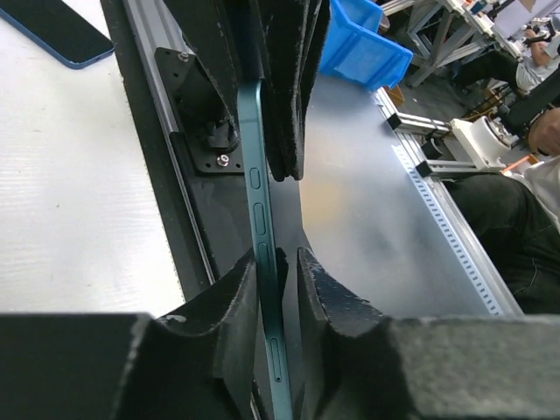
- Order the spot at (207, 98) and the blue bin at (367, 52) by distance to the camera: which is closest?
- The spot at (207, 98)
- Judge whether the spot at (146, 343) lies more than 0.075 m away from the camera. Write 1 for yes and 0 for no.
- 0
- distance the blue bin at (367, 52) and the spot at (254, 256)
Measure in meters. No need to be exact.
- 0.66 m
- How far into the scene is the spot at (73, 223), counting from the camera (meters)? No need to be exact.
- 0.28 m
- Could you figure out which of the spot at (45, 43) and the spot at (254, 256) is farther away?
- The spot at (45, 43)
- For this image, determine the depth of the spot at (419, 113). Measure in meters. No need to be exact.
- 3.52 m
